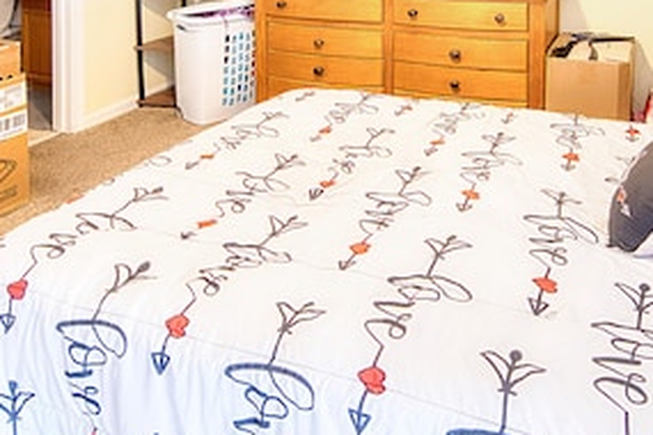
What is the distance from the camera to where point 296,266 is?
1.68 meters

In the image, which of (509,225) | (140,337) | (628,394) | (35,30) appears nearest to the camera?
(628,394)

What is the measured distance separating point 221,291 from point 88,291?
26 cm

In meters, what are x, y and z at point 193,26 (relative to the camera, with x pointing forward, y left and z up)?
(4.69, 0.75, 1.09)

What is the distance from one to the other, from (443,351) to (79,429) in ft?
2.42

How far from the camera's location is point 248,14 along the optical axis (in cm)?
488

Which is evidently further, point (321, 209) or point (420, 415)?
point (321, 209)

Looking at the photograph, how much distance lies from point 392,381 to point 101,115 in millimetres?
3982

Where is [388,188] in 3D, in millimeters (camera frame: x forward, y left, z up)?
(2127, -159, 76)

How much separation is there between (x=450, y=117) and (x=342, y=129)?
38cm

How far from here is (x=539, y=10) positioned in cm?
392

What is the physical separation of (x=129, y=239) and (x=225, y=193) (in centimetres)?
36

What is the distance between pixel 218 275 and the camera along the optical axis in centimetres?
165

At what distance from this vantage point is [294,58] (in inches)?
181

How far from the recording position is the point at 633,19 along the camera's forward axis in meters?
4.33

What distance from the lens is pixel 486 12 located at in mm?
4043

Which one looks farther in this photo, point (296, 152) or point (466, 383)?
point (296, 152)

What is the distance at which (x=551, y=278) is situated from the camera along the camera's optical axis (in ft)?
5.42

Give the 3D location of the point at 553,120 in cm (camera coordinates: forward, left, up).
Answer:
(270, -75, 32)

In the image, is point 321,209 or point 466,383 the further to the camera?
point 321,209

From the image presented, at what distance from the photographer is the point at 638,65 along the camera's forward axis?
4396 mm

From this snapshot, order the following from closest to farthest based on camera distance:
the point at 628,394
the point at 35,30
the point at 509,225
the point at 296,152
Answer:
the point at 628,394
the point at 509,225
the point at 296,152
the point at 35,30

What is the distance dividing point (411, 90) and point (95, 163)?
1664 mm
